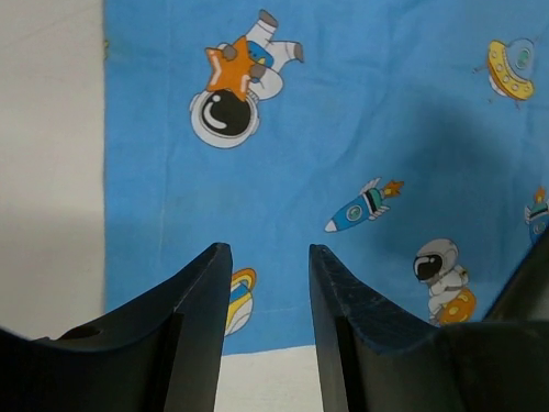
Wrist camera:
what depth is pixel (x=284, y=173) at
Relative to the camera, pixel (x=284, y=173) sits at a depth of 25.8 cm.
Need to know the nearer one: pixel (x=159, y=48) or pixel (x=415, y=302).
Pixel (x=159, y=48) and pixel (x=415, y=302) differ in depth, and the closer of them is pixel (x=159, y=48).
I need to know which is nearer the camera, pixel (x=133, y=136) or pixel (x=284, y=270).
Between pixel (x=284, y=270) and pixel (x=133, y=136), the nearer to the camera turns out to be pixel (x=133, y=136).
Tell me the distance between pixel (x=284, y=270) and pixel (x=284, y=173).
The Euclidean distance from pixel (x=284, y=270) to pixel (x=284, y=173) measures 6.3 cm.
